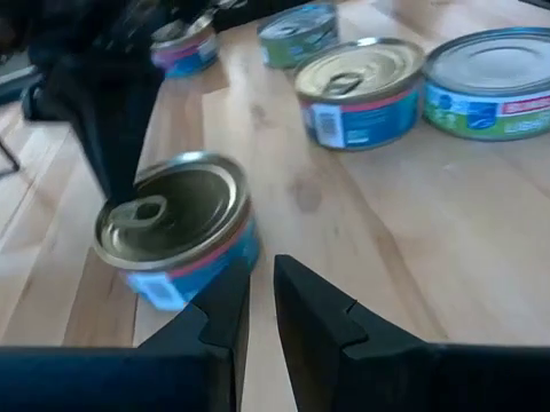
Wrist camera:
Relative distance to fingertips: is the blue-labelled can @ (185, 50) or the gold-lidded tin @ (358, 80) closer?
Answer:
gold-lidded tin
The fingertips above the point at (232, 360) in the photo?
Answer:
yes
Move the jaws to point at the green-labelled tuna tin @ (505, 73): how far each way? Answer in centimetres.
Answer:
15.2 to the right, then 5.7 up
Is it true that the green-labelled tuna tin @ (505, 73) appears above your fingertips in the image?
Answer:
yes
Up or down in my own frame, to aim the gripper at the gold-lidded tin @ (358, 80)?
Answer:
up
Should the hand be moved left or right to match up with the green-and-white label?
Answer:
right
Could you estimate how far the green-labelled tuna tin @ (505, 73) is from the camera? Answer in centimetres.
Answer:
21.7
